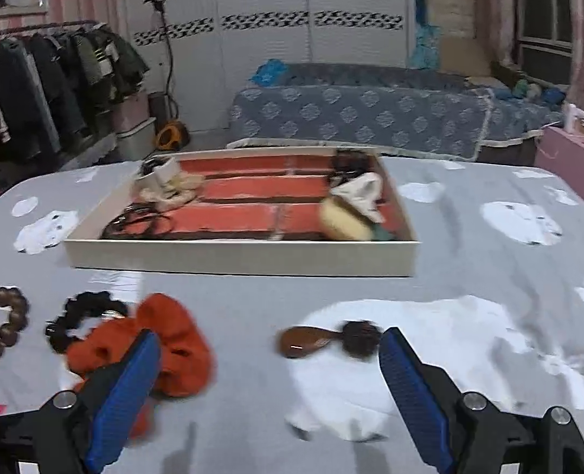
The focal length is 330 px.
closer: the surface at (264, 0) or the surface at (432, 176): The surface at (432, 176).
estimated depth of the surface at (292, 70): 9.5 ft.
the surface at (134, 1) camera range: 8.7 ft.
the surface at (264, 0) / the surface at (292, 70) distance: 2.8 ft.
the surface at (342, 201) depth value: 0.9 ft.
